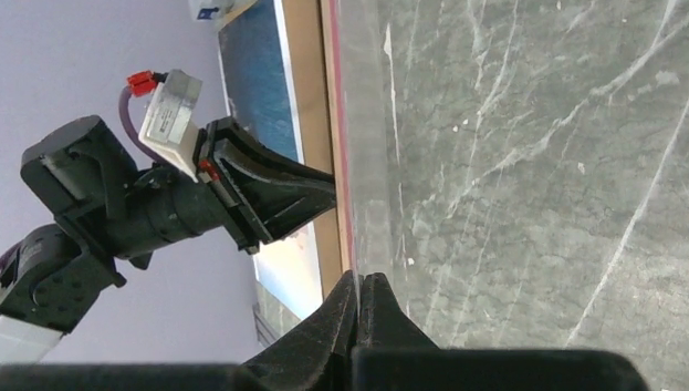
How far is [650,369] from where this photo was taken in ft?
0.67

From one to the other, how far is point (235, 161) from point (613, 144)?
0.27 metres

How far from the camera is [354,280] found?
0.13 m

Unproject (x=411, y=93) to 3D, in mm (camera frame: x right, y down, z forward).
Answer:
(47, -70, 334)

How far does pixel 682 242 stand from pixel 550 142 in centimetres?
7.7

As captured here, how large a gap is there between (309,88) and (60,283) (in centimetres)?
27.1

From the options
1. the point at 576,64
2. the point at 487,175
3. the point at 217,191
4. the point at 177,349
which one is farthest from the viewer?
the point at 177,349

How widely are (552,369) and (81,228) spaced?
16.99 inches

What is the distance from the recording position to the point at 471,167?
11.45 inches

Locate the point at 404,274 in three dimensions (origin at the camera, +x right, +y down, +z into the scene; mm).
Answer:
(49, 64, 388)

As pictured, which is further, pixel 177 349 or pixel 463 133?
pixel 177 349

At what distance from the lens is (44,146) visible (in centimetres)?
38.2

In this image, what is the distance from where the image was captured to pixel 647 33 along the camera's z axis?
0.18 meters

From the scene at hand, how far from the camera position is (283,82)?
535 mm

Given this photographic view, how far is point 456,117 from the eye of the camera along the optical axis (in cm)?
29.6

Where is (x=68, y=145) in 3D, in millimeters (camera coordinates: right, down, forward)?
(-202, -36, 370)

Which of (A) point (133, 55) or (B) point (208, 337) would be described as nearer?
(A) point (133, 55)

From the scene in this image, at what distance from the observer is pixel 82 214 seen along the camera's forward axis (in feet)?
1.30

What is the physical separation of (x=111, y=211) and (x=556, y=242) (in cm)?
33.2

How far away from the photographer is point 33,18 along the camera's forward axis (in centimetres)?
69.2

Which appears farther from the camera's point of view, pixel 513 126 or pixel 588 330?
pixel 513 126

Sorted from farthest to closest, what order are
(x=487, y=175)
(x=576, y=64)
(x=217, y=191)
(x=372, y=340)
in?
1. (x=217, y=191)
2. (x=487, y=175)
3. (x=576, y=64)
4. (x=372, y=340)

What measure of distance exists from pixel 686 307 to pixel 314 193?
0.946 feet
